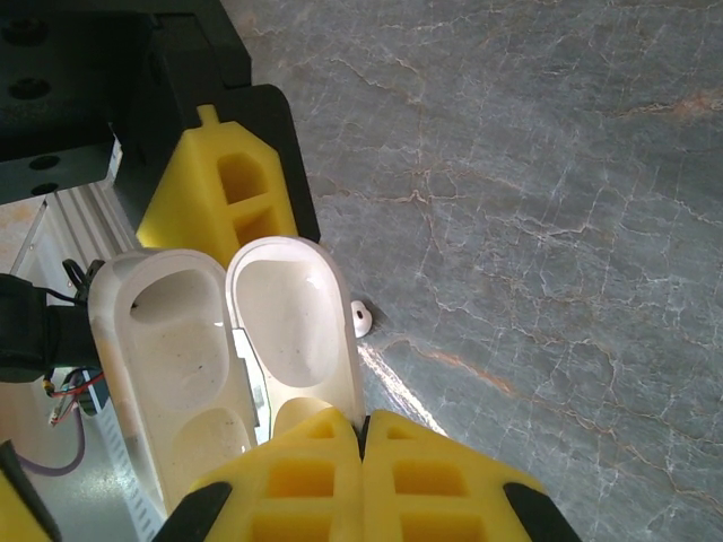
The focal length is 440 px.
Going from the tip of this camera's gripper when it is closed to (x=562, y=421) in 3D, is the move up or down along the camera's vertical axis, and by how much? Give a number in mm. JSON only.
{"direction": "down", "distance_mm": 44}

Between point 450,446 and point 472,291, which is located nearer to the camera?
point 450,446

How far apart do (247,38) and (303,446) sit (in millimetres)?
437

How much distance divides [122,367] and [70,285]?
1.879 feet

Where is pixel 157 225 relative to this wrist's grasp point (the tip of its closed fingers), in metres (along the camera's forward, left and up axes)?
(0.014, 0.051, 0.045)

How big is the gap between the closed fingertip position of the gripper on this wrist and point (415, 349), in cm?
18.6

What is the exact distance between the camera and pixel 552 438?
0.226 m

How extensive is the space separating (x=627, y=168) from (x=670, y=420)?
122 mm

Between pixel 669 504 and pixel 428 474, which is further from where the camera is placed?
pixel 669 504

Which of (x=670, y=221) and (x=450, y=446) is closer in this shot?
(x=450, y=446)

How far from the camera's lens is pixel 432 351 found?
10.62 inches

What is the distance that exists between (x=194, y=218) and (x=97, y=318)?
0.027 meters

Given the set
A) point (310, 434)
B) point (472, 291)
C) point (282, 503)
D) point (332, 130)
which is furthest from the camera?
point (332, 130)

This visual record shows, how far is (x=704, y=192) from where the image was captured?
0.667ft

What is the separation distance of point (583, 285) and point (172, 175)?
20.6 cm

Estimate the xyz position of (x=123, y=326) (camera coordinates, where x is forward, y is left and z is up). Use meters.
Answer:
(0.078, 0.043, -0.011)

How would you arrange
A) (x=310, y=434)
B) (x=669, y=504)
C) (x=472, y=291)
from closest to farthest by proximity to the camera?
(x=310, y=434) < (x=669, y=504) < (x=472, y=291)

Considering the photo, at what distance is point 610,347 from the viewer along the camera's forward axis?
21.7cm

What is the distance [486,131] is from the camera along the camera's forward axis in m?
0.269

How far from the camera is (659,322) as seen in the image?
0.678 feet

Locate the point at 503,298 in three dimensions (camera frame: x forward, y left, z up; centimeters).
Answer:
(25.0, -7.8, -1.8)

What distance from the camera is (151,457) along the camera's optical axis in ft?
0.284

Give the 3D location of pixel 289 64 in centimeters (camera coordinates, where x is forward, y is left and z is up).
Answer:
(38.0, 6.6, 17.5)

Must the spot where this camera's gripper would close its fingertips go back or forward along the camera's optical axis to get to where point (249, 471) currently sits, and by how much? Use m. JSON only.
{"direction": "back", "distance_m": 0.027}

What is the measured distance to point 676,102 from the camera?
214 mm

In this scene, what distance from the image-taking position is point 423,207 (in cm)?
28.7

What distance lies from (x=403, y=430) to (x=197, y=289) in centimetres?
4.7
